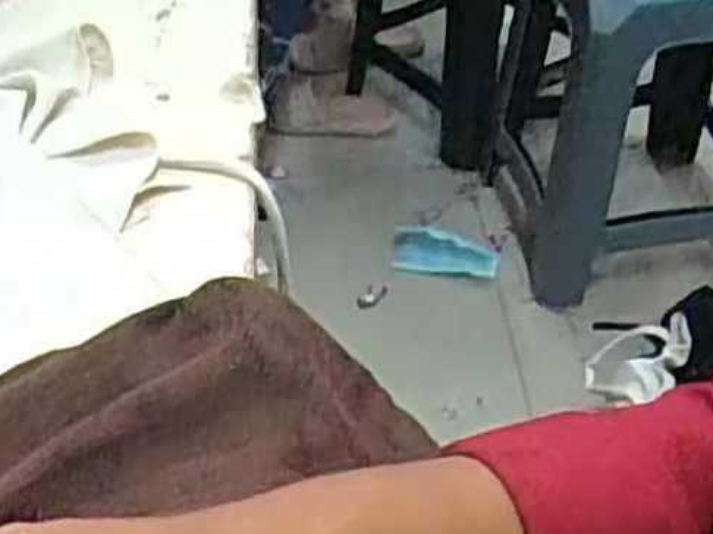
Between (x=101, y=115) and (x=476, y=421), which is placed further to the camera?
(x=476, y=421)

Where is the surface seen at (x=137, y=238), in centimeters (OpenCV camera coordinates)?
(-10.9, -1.4, 52.7)

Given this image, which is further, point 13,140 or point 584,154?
point 584,154

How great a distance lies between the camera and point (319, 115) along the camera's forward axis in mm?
1761

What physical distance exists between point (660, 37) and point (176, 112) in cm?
88.5

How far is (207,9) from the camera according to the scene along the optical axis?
27.11 inches

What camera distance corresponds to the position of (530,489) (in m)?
0.346

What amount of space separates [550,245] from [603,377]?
46.6 cm

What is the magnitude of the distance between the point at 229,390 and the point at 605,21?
1.000m

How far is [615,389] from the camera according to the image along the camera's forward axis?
103.7 centimetres

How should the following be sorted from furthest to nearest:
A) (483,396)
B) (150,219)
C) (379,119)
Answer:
(379,119)
(483,396)
(150,219)

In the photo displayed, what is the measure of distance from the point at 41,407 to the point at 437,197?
4.245 feet

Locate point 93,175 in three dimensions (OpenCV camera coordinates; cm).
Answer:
(-13.7, -4.8, 55.2)

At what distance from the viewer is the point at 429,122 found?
6.051ft

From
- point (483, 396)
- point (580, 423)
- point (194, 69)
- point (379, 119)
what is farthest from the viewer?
point (379, 119)

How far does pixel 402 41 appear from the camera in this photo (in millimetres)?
1901

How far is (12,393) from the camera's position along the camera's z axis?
1.307ft

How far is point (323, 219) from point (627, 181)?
20.11 inches

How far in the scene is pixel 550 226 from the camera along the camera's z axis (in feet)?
4.881

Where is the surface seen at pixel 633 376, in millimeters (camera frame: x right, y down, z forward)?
(262, 104, 1036)

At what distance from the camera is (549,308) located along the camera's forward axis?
4.932ft

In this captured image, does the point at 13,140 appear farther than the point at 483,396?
No

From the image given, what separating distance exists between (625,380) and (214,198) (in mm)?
603
